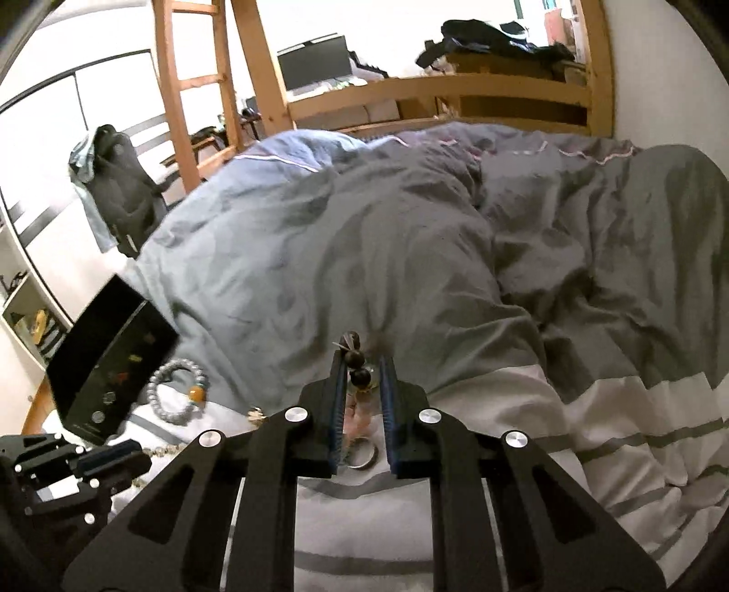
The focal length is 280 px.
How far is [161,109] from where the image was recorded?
167.6 cm

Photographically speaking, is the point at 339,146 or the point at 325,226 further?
the point at 339,146

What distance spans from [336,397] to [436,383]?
6.6 centimetres

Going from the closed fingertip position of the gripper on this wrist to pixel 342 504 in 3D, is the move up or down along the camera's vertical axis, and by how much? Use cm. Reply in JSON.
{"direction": "down", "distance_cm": 7.1}

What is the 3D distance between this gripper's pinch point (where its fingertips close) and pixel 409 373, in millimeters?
40

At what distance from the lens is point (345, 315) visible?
0.20 metres

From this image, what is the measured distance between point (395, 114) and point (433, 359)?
186.2cm

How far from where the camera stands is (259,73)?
2.106 ft

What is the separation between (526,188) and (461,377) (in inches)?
12.01

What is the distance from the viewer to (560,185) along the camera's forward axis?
0.983 ft

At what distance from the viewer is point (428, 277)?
17.0 cm

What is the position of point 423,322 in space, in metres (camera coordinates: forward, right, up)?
(0.162, 0.034, -0.016)

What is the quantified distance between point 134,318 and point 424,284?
26.3 centimetres

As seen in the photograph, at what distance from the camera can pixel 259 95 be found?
0.70 metres

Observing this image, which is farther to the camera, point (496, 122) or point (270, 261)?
point (496, 122)

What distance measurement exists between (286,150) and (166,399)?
0.54 meters

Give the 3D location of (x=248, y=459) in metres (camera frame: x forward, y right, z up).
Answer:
(0.065, -0.033, -0.046)

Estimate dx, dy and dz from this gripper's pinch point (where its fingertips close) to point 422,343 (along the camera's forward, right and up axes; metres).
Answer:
(0.030, 0.032, 0.009)

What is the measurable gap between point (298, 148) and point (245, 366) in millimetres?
509

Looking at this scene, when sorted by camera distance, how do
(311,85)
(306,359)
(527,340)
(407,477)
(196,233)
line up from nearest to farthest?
(407,477)
(527,340)
(306,359)
(196,233)
(311,85)

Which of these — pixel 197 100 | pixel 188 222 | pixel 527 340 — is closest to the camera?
pixel 527 340

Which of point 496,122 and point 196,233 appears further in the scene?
point 496,122

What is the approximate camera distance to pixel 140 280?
0.31m

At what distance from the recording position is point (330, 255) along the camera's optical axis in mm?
236

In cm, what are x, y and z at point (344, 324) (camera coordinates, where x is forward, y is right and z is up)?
(20.2, -1.4, -2.1)

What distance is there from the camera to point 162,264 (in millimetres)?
297

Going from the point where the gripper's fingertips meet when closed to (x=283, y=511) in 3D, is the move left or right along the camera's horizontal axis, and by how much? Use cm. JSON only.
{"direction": "left", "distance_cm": 1.9}
